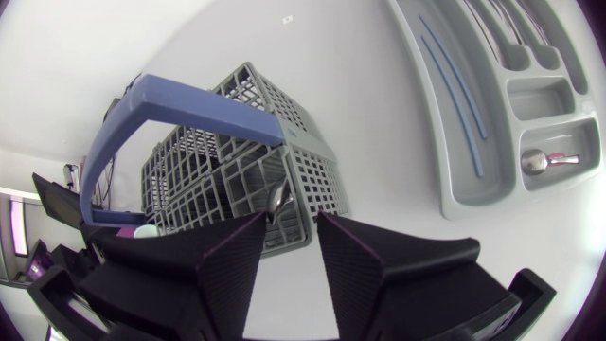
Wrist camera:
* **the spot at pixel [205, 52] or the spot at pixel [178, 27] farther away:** spot at pixel [178, 27]
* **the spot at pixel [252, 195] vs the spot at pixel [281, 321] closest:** spot at pixel [252, 195]
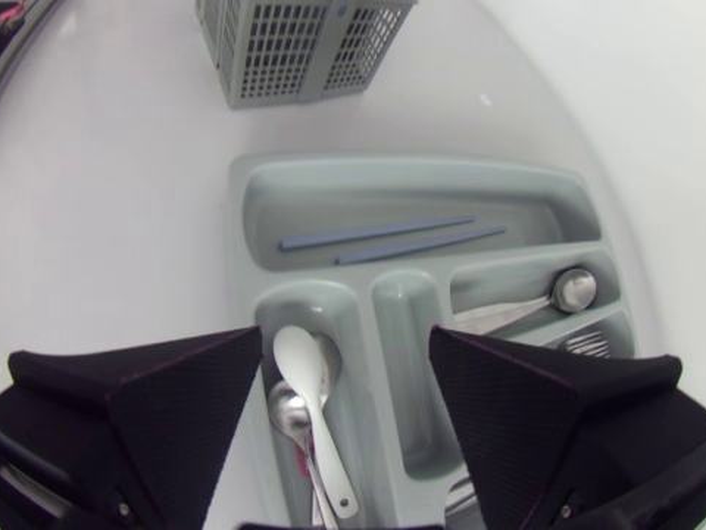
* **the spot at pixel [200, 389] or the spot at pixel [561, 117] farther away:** spot at pixel [561, 117]
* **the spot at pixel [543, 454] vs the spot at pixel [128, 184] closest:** spot at pixel [543, 454]
